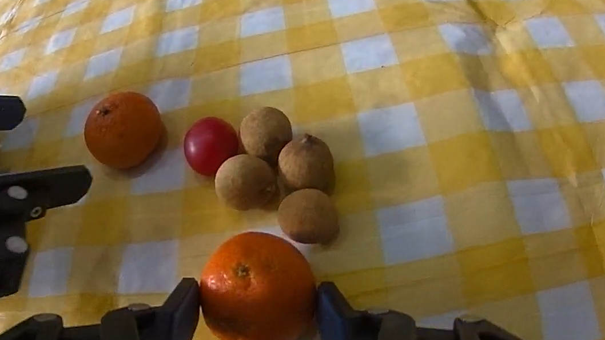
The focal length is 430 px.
**With fingers that open to 60 millimeters, is the brown fruit at 244,182 narrow enough for the gripper to close around it?**
Yes.

**What camera-frame translation would place the red tomato at 209,141 exactly where the brown fruit at 244,182 is (left/right, up/down, forward/back)?**
Right by 18 millimeters, then down by 20 millimeters, then back by 17 millimeters.

